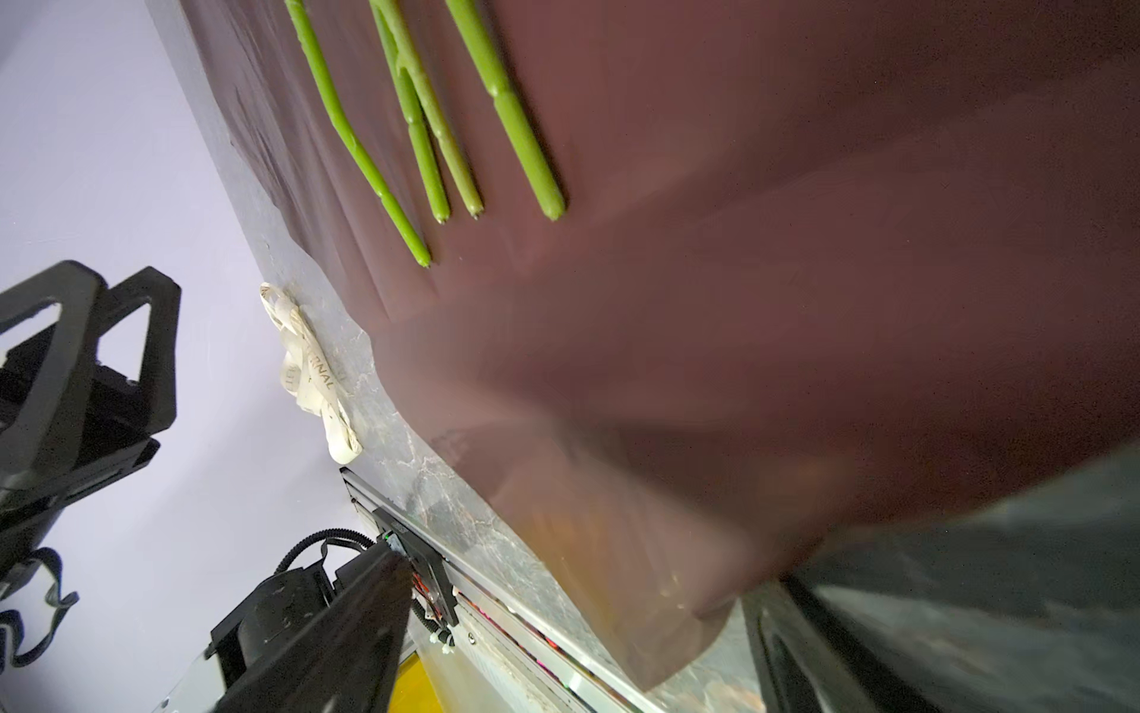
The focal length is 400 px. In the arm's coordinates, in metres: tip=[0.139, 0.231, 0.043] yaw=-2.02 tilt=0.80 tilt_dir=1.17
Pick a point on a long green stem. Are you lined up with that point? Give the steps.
Long green stem: pixel (306, 35)
Where the gripper would land, going straight down: (646, 496)
Gap right in the picture ~ -0.161 m
Gap up in the picture ~ 0.112 m
Picture right, in the arm's axes = (cos(yaw), sin(yaw)) = (cos(-2.02), sin(-2.02)) = (-0.434, -0.901)
Picture up, in the arm's axes = (-sin(yaw), cos(yaw)) = (0.901, -0.434)
Move = gap right * picture right + gap up * picture up = -0.161 * (-0.434, -0.901) + 0.112 * (0.901, -0.434) = (0.171, 0.096) m
Goal = tip + move = (0.139, 0.231) + (0.171, 0.096) = (0.310, 0.327) m
Distance to move = sqrt(0.171**2 + 0.096**2) = 0.196 m
Lined up (within 0.02 m)? 0.196 >= 0.02, so no
